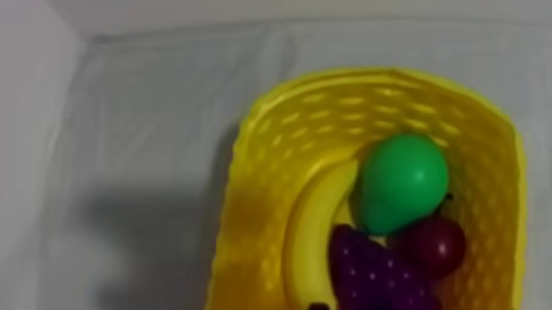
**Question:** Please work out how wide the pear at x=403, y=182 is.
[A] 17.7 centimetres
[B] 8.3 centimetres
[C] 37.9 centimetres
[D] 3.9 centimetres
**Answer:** B

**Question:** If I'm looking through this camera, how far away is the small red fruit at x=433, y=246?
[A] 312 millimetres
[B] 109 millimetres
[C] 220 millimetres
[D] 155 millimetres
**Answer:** A

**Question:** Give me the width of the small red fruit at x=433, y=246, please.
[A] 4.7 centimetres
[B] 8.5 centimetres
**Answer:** A

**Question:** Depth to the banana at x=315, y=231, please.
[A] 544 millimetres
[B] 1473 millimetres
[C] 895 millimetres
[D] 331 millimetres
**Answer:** D

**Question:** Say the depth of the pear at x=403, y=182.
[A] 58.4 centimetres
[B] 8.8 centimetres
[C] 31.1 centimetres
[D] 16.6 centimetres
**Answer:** C

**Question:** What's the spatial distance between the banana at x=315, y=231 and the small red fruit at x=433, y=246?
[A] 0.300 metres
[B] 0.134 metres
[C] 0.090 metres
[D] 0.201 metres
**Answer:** C

